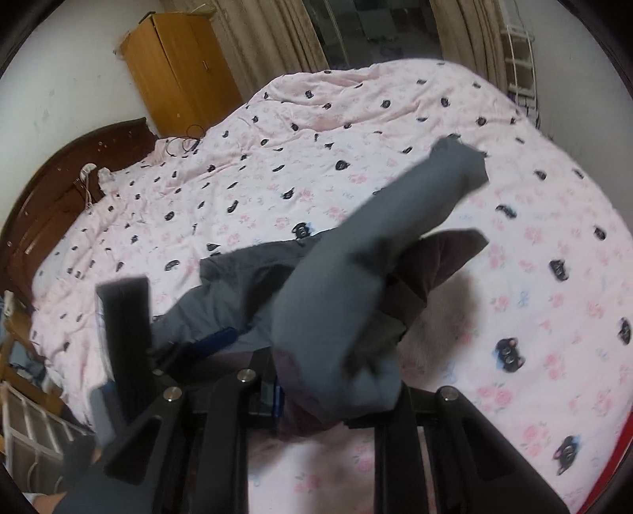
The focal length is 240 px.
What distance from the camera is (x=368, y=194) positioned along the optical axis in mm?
350

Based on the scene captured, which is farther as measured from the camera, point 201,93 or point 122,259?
point 201,93

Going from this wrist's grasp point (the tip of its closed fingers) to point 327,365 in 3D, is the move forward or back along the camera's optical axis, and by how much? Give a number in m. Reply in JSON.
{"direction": "back", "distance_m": 0.068}

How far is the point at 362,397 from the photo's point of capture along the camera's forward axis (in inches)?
2.41

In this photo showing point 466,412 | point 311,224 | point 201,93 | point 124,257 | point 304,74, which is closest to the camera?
point 466,412

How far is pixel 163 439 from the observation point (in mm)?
42

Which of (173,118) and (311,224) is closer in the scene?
(311,224)

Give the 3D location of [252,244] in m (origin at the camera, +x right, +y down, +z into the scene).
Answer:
(-0.087, -0.031, 0.356)

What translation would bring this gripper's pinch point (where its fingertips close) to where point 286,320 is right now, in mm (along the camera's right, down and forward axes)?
(-8, -21, -63)

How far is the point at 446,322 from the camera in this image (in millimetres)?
184

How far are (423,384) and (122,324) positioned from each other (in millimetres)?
203

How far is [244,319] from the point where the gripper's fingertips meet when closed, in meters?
0.115

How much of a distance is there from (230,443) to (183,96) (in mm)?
1886

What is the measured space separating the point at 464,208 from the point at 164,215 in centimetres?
72.1

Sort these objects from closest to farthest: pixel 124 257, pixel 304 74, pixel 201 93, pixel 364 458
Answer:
1. pixel 364 458
2. pixel 124 257
3. pixel 304 74
4. pixel 201 93

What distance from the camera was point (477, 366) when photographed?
0.149 m

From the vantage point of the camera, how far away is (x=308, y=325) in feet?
0.209

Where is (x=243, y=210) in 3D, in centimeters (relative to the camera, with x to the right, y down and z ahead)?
(-12.6, -10.3, 44.0)

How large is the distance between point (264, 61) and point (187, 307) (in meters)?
2.108

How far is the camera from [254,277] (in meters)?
0.223

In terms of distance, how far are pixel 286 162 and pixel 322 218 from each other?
0.930ft

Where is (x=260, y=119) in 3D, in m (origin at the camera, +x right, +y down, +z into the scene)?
(-0.173, -0.508, 0.728)

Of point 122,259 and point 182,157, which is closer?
point 122,259

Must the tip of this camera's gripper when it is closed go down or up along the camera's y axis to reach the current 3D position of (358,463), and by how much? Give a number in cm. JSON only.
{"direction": "down", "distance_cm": 10.7}

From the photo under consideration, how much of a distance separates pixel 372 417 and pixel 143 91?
7.170ft

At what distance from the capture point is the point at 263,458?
0.145 m

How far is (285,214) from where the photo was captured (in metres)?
0.376
